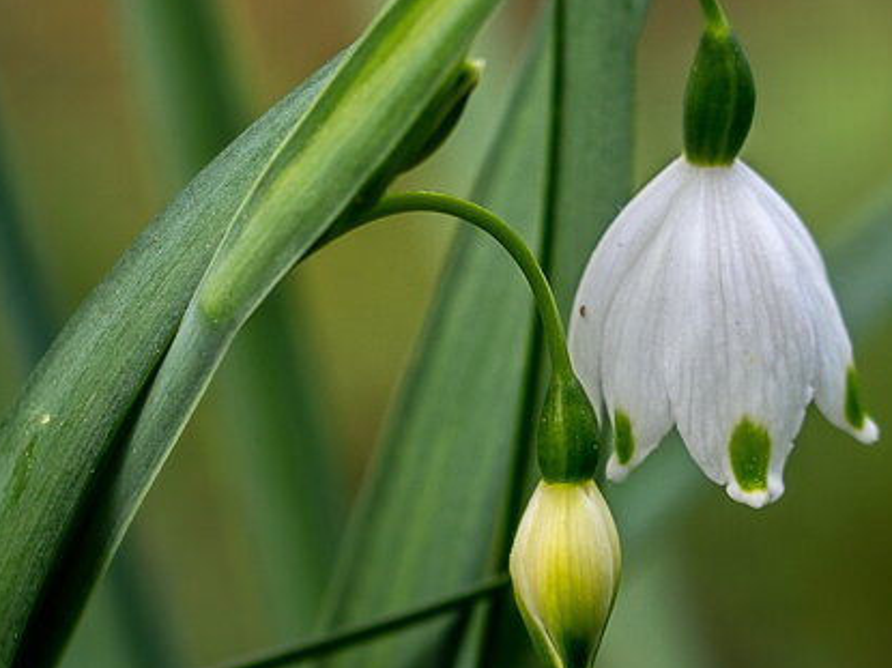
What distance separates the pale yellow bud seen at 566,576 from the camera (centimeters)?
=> 15.5 cm
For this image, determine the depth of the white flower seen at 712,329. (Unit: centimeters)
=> 15.8 cm
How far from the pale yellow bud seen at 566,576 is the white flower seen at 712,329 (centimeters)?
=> 1.4 cm
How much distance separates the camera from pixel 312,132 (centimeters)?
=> 15.0 cm
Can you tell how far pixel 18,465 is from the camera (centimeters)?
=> 15.7 cm
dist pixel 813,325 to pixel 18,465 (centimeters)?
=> 3.8 cm
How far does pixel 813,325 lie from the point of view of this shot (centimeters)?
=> 16.0 cm
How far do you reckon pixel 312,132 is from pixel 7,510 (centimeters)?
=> 2.3 cm
